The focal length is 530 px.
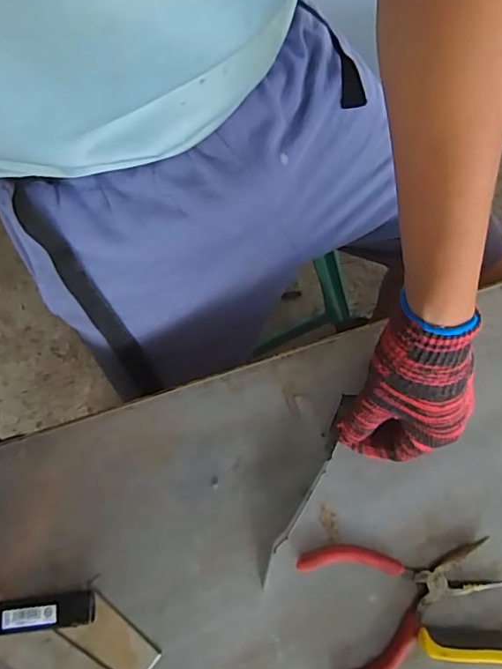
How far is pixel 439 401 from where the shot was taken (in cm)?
34.7

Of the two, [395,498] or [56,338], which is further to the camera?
[56,338]

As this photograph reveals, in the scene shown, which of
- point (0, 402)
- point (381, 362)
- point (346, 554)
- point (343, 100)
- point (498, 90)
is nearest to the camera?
point (498, 90)

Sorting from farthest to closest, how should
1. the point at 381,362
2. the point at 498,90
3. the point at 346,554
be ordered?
the point at 346,554 > the point at 381,362 > the point at 498,90

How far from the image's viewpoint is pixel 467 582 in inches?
16.06

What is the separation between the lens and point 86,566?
1.454 ft

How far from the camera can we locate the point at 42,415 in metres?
1.276

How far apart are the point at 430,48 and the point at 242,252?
0.246 meters

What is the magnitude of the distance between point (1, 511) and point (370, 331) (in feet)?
1.156

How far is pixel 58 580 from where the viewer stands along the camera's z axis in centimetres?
44.2

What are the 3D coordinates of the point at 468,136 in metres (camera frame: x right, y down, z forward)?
(0.126, -0.115, 0.294)

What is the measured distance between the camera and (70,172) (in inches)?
15.70

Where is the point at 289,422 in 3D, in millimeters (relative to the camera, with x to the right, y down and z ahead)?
(34, 76, 457)

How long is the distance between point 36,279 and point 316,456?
0.299 metres

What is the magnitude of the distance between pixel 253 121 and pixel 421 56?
17.8 cm

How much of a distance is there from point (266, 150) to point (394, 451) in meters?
0.270

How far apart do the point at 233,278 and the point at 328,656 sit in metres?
0.324

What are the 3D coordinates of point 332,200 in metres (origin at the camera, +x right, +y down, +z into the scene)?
(0.081, -0.134, 0.514)

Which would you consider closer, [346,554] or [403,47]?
[403,47]

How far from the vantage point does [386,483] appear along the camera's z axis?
17.18 inches

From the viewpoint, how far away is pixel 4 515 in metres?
0.464

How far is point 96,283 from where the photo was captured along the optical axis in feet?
1.540

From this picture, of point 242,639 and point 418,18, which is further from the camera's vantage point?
point 242,639
